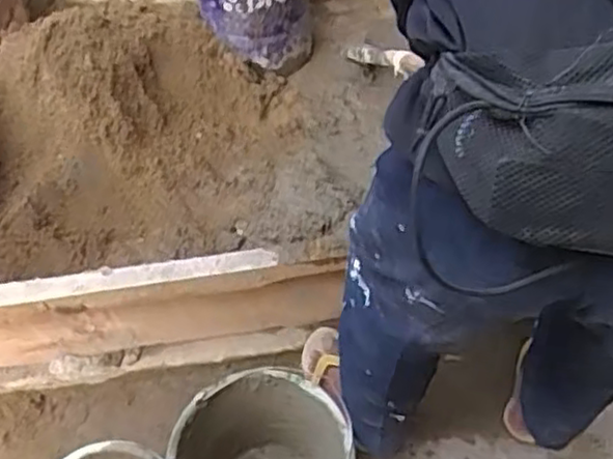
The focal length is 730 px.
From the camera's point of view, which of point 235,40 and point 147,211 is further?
point 235,40

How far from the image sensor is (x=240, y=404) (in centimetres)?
119.5

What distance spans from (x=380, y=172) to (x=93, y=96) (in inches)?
41.66

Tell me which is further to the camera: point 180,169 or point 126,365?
point 180,169

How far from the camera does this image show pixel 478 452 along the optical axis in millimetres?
1241

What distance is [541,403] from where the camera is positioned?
0.986 metres

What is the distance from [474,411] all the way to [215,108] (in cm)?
90.4

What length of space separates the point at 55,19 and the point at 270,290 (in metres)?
0.763

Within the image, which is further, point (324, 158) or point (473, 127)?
point (324, 158)

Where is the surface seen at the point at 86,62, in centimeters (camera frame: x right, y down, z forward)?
(-47.2, -35.9, 154.8)

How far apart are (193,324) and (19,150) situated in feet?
1.902

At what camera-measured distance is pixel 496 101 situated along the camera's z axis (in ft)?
1.525

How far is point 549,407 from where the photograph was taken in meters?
0.981

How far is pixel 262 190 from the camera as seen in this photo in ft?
5.422

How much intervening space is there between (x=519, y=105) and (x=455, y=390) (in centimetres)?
100.6

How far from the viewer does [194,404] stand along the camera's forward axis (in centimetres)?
114.5

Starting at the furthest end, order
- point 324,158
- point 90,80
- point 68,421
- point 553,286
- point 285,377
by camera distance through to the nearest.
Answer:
point 324,158, point 90,80, point 68,421, point 285,377, point 553,286

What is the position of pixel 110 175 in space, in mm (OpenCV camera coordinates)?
(-420, -117, 1562)

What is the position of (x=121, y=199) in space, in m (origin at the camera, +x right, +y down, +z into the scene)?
(-0.398, -0.066, 1.575)

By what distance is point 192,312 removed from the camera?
134.4cm

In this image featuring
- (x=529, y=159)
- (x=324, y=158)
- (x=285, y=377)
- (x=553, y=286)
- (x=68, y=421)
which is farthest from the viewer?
(x=324, y=158)

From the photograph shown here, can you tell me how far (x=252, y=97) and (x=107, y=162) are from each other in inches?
16.13

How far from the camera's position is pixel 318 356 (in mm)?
1334
